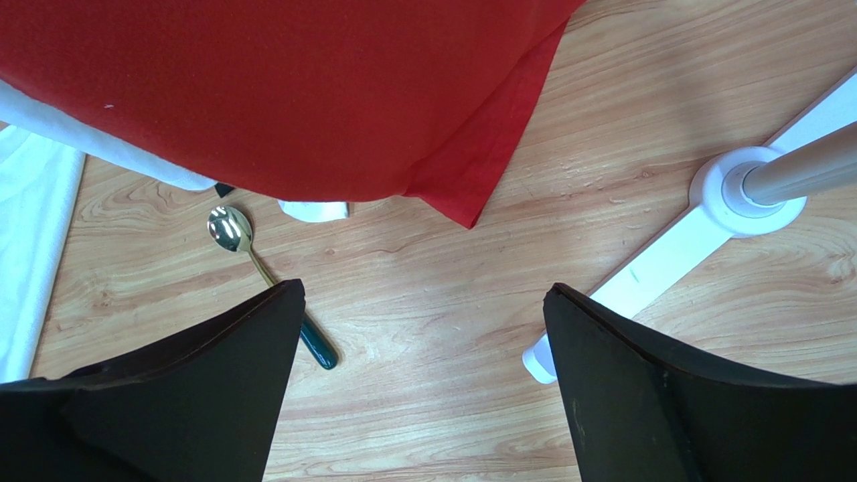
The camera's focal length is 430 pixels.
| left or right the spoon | left |
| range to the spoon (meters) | 0.400 |
